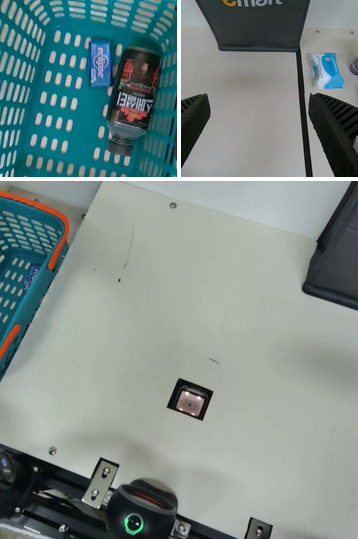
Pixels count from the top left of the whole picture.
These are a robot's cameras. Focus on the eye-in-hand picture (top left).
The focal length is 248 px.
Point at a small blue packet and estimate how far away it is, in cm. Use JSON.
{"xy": [101, 64], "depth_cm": 40.1}
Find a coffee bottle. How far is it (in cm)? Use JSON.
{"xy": [136, 85], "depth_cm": 36.1}
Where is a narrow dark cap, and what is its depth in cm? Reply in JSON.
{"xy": [121, 145], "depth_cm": 37.1}
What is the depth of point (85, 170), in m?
0.420
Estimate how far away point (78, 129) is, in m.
0.422
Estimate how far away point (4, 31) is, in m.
0.284
